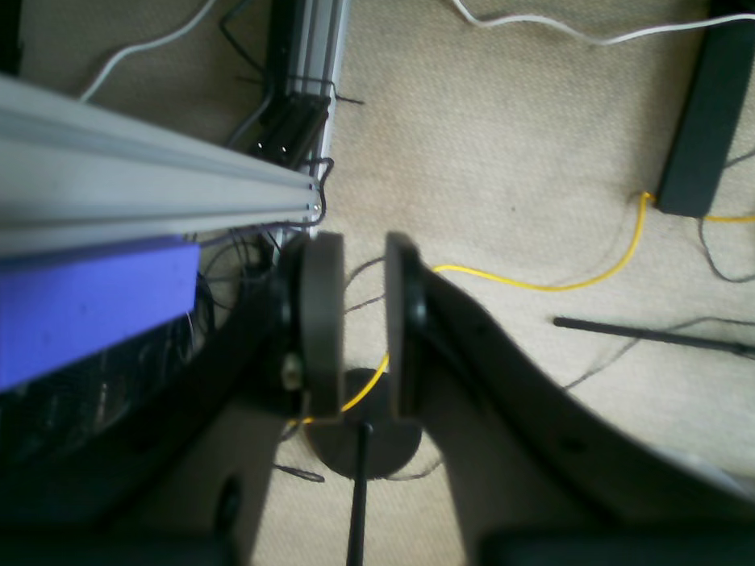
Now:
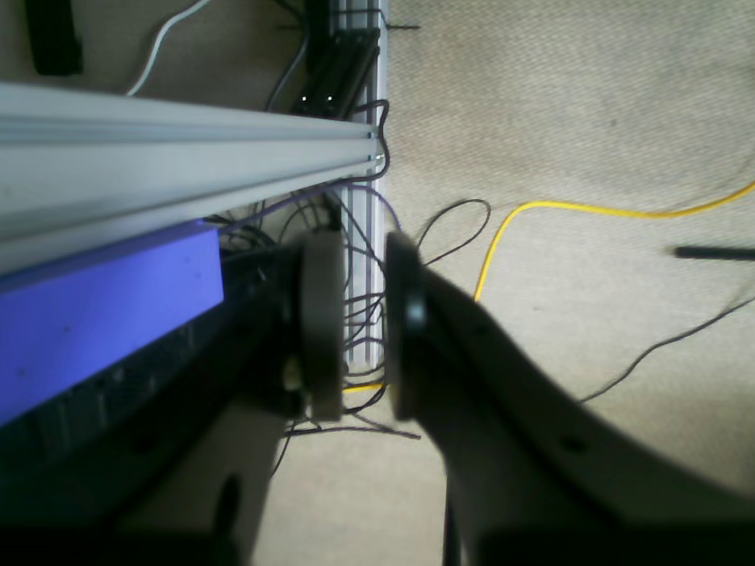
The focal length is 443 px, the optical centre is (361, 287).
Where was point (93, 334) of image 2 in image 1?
[98, 317]
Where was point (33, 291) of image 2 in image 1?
[67, 270]
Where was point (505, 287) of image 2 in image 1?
hidden
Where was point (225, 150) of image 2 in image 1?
[205, 179]
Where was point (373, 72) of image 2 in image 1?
[321, 134]
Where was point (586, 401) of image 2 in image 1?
hidden
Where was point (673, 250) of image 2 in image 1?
[552, 319]
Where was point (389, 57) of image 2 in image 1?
[335, 123]
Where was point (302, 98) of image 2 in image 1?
[258, 145]
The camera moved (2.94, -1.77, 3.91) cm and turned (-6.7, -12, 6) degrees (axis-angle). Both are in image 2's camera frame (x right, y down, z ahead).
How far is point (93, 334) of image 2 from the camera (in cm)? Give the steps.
Match in image 1: (98, 317)
Lens distortion: small
With the camera's turn undone = (98, 317) rotated by (6.7, 12, -6) degrees = (213, 285)
Parallax in x = 213 - 93 = 120 px
Pixels from centre = 213 - 361 = -148 px
Depth = (focal length * move right - pixels from centre * move ahead) / parallax = (443 * 2.94 - (-148) * 3.91) / 120 = (1302.42 - (-578.68)) / 120 = 1881.1 / 120 = 15.7 cm
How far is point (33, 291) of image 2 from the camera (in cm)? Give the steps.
Match in image 1: (67, 270)
Lens distortion: small
With the camera's turn undone = (67, 270) rotated by (6.7, 12, -6) degrees = (182, 246)
Parallax in x = 182 - 33 = 149 px
Pixels from centre = 182 - 361 = -179 px
Depth = (focal length * move right - pixels from centre * move ahead) / parallax = (443 * 2.94 - (-179) * 3.91) / 149 = (1302.42 - (-699.89)) / 149 = 2002.31 / 149 = 13.4 cm
